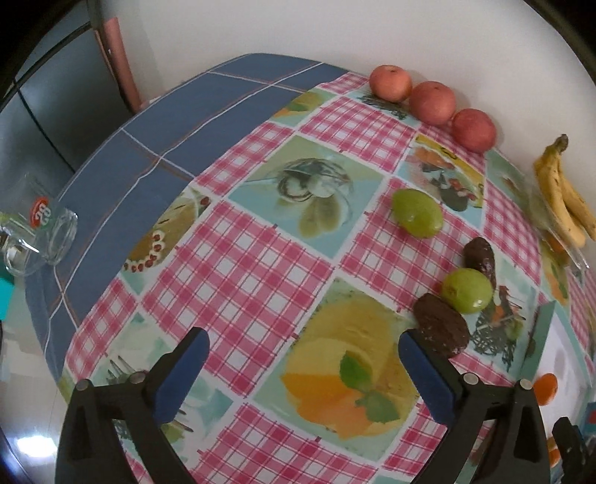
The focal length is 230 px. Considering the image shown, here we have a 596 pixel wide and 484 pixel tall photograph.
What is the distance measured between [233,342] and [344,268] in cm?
10.4

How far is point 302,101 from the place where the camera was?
0.880 feet

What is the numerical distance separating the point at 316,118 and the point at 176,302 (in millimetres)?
264

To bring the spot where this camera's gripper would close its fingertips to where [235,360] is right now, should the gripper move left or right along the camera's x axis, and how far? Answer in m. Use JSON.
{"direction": "left", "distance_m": 0.048}

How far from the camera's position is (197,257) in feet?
0.596

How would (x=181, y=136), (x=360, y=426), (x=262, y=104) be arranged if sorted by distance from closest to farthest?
(x=360, y=426) → (x=181, y=136) → (x=262, y=104)

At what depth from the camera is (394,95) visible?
269mm

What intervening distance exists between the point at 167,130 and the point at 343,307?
13.21 inches

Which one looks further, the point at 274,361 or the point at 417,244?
the point at 417,244

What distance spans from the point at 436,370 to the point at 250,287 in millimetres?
140

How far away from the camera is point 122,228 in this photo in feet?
0.626

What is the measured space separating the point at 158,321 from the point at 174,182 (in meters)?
0.149

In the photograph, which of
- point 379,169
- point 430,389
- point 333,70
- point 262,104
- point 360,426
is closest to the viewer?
point 430,389

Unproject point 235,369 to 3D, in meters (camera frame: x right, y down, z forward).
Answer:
(-0.049, 0.080, 0.150)

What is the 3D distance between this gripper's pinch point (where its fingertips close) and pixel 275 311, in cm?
4.2

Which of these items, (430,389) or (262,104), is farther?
(262,104)

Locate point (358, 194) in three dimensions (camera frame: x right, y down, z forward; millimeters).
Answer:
(55, -65, 209)

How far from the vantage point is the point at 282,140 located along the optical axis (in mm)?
236

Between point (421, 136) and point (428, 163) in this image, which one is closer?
point (428, 163)

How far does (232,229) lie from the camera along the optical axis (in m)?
0.192

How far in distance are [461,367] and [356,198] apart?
187mm

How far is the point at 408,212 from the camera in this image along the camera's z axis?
174mm

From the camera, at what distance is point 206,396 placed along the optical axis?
0.461 feet

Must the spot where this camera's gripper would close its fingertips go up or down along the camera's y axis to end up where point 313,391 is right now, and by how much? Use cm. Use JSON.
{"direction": "down", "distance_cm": 5.9}

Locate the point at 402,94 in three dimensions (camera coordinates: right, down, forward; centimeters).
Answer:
(15.8, -26.3, 26.3)

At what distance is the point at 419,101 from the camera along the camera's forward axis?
0.246 metres

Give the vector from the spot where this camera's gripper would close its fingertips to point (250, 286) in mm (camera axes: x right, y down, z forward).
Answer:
(-39, -15, 44)
